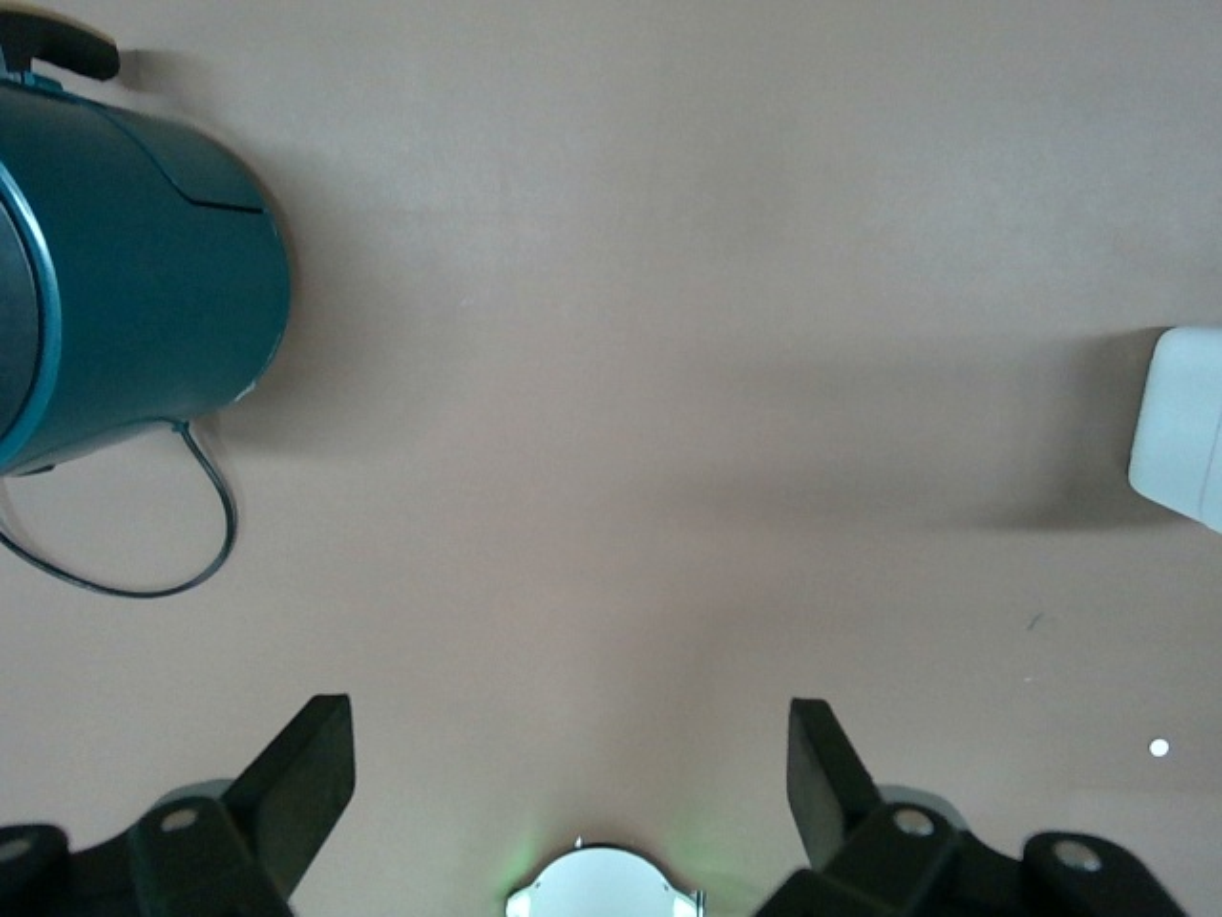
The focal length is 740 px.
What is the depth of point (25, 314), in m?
0.35
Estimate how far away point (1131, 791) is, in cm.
70.5
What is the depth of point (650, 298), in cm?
59.1
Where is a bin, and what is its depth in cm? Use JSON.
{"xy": [1184, 430], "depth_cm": 54.8}
